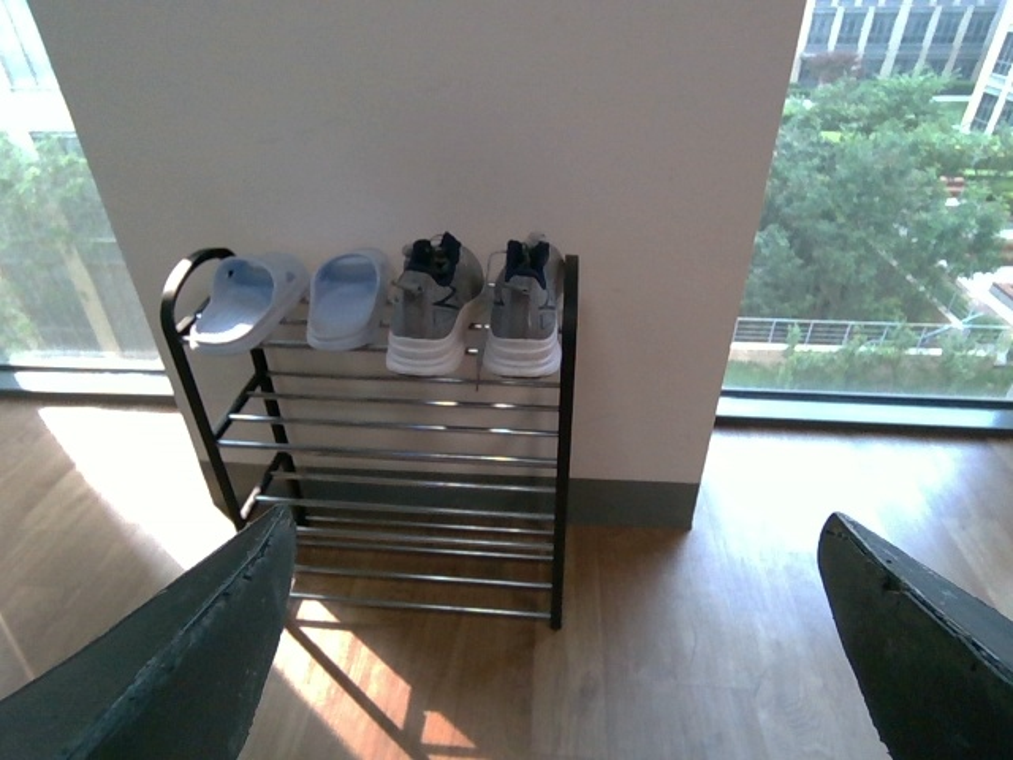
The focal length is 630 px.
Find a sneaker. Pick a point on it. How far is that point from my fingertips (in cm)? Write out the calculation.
Where the fingertips would meet: at (556, 529), depth: about 10.0 cm
Sneaker: at (437, 284), depth: about 69.9 cm
Ahead = object depth - fingertip depth = 69.9 - 10.0 = 59.9 cm
Right of the fingertips: about -8.5 cm
Down from the fingertips: about -13.7 cm
Total distance = sqrt(ahead^2 + right^2 + down^2) = sqrt(59.9^2 + (-8.5)^2 + (-13.7)^2) = 62.0 cm
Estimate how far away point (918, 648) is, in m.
0.08
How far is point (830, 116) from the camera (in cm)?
102.9
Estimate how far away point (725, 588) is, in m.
1.03
